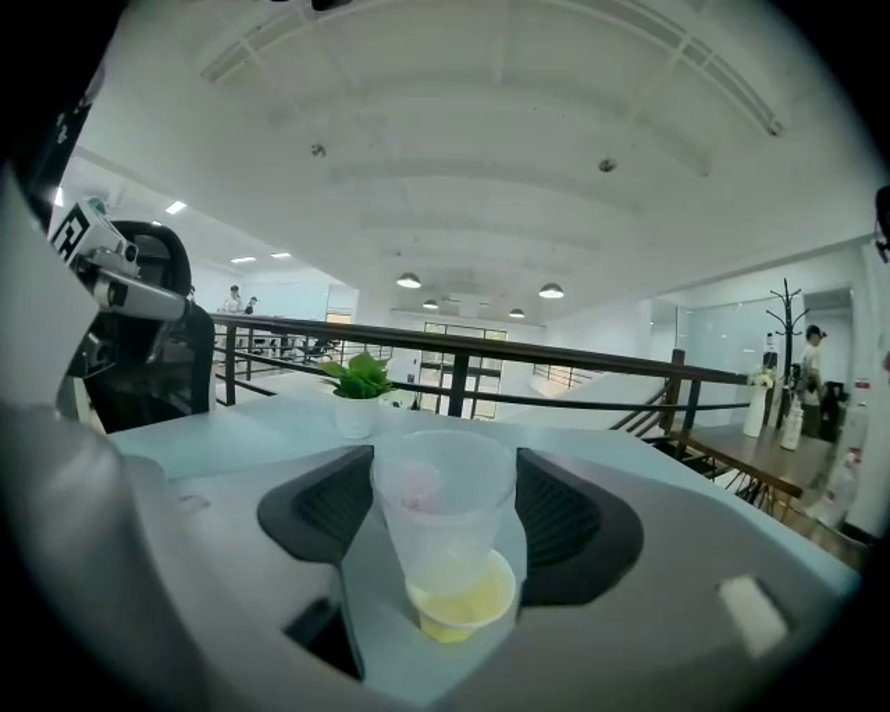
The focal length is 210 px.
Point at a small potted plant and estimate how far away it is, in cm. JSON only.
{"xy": [359, 384], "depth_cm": 42.7}
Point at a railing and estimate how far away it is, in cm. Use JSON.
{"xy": [308, 333], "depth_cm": 91.5}
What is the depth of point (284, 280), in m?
5.749
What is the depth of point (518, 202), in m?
3.205
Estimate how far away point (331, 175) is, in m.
2.764
